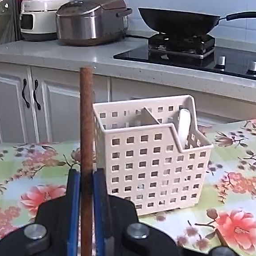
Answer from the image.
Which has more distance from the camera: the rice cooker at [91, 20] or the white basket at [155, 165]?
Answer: rice cooker
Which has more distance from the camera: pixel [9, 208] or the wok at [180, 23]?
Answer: wok at [180, 23]
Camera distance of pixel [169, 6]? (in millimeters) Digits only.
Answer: 1245
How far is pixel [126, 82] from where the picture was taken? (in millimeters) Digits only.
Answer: 853
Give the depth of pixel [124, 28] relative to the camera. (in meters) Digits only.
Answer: 1.224
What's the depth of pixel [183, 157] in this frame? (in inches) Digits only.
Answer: 13.8
